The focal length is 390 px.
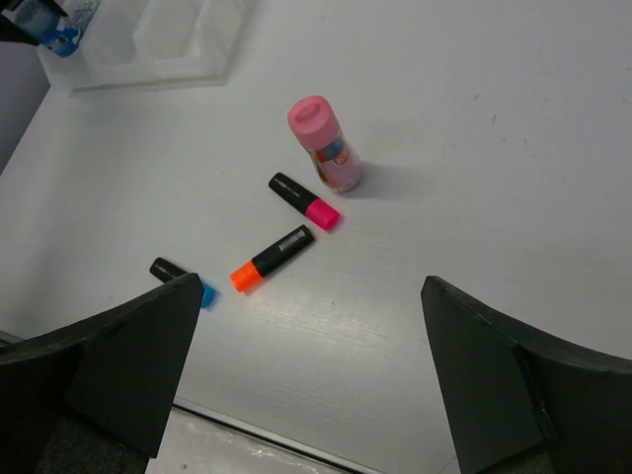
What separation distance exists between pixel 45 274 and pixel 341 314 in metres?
0.47

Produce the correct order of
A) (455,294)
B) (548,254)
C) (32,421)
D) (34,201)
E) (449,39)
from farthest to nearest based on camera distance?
1. (34,201)
2. (449,39)
3. (548,254)
4. (455,294)
5. (32,421)

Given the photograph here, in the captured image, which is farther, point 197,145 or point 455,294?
point 197,145

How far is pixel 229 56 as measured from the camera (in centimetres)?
61.2

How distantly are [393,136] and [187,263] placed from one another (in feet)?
0.98

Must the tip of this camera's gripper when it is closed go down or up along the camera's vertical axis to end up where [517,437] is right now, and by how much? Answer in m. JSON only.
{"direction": "down", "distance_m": 0.022}

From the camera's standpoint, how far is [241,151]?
20.80 inches

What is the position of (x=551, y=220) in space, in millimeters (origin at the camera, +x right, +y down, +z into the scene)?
(215, -13, 364)

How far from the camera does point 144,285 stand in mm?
499

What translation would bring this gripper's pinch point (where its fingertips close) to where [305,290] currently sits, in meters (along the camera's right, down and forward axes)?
(-0.015, 0.042, 0.272)

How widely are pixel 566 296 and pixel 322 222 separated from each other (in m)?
0.24

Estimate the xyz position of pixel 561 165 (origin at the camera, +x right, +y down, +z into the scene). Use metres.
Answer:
(0.234, -0.068, 0.380)

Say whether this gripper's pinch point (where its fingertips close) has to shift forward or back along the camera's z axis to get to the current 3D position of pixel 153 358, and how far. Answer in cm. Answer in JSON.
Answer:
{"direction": "back", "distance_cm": 3.9}

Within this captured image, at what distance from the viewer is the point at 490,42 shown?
46.1 cm

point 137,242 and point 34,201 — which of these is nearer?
point 137,242

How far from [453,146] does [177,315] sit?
0.38m

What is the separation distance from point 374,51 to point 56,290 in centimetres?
55.7

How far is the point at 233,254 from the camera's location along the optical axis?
470mm

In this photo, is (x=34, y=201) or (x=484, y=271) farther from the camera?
(x=34, y=201)

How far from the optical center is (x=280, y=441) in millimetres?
371

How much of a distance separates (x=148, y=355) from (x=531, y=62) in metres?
0.49

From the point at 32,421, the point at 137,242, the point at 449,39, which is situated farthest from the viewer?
the point at 137,242

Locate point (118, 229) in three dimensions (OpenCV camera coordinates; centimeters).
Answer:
(-29.7, -0.7, 55.3)

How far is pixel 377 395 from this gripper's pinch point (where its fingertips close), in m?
0.25

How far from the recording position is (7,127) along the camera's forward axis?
0.75m

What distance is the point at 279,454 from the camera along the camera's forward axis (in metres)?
0.36

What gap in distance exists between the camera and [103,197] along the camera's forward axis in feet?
1.93
